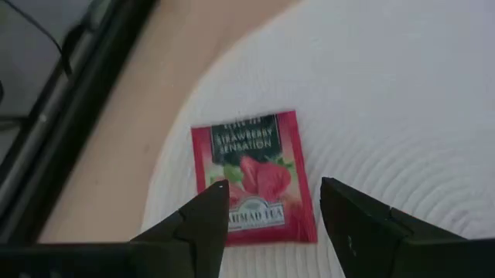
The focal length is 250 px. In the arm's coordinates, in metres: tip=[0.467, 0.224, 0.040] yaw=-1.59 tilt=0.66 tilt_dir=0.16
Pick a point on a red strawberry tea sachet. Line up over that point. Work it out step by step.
Red strawberry tea sachet: pixel (248, 153)
Where the gripper would land: (275, 191)
Error right in the image ≈ -0.013 m
Error up in the image ≈ 0.021 m
Image right, in the arm's axes = (cos(yaw), sin(yaw)) = (cos(-1.59), sin(-1.59)) = (-0.019, -1.000)
Image up, in the arm's axes = (-sin(yaw), cos(yaw)) = (1.000, -0.019)
Move = error right × image right + error up × image up = -0.013 × (-0.019, -1.000) + 0.021 × (1.000, -0.019) = (0.021, 0.013) m
New position = tip + move = (0.467, 0.224) + (0.021, 0.013) = (0.488, 0.237) m
Distance to move = √(0.021² + 0.013²) = 0.025 m
Lined up before moving (within 0.02 m)? 0.025 ≥ 0.02, so no
